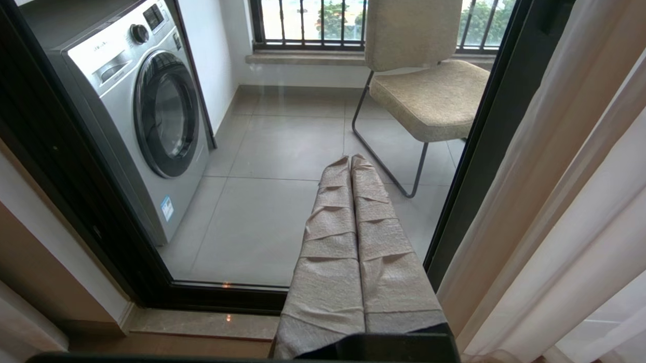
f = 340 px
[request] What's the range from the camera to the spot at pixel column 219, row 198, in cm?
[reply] 142.8 centimeters
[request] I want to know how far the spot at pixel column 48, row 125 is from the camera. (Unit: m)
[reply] 0.687 meters
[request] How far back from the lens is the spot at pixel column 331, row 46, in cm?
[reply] 177.0 centimeters
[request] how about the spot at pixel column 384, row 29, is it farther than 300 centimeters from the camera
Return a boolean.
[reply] false
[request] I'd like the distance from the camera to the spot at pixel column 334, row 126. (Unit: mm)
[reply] 1723 millimeters
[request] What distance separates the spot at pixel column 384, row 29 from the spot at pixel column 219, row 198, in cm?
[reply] 100.0 centimeters
